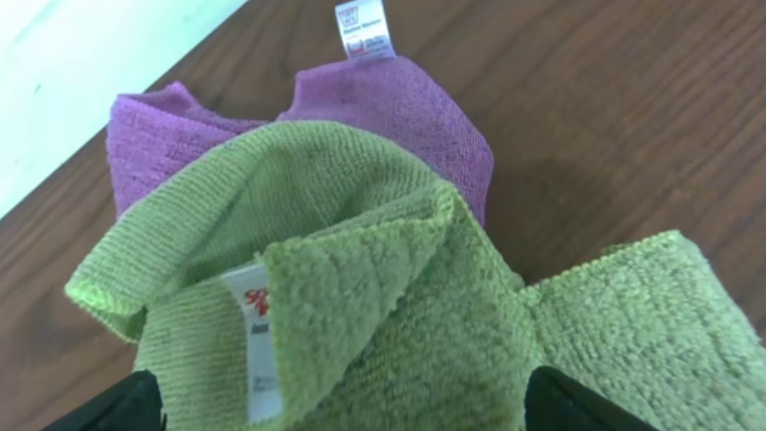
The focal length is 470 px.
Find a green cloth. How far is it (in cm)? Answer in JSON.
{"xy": [417, 332], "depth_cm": 10.8}
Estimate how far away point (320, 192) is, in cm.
14.6
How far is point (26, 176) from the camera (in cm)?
26.7
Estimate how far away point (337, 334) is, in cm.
9.4
